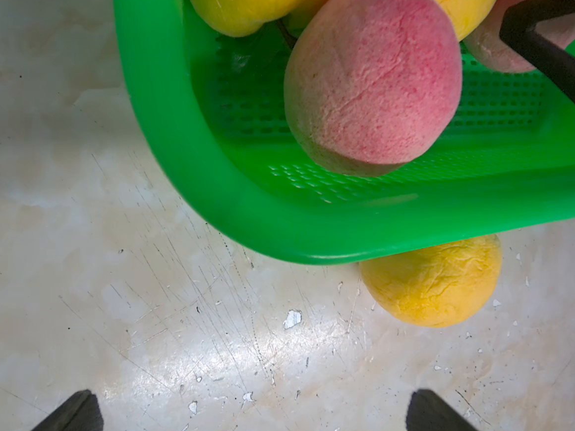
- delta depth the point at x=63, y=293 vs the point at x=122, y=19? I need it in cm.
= 7.8
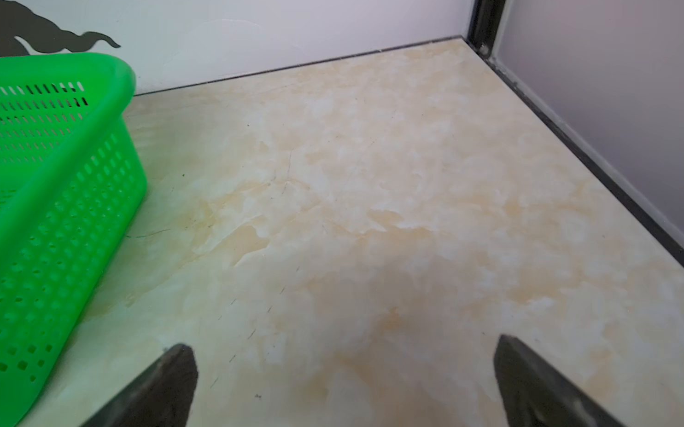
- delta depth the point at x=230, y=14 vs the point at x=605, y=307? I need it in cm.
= 18.4
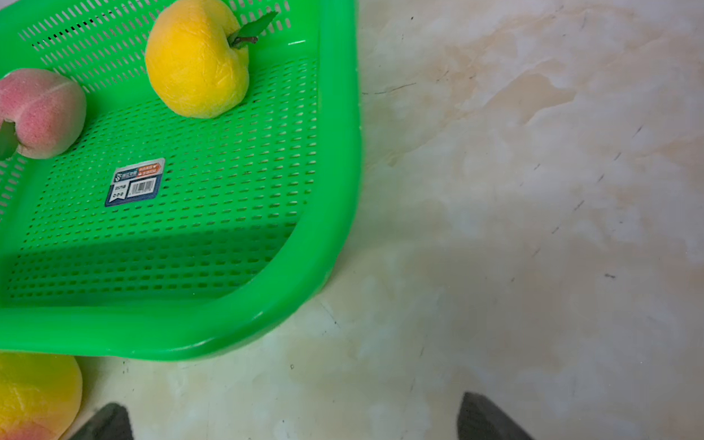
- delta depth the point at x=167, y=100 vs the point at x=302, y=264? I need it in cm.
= 14.6
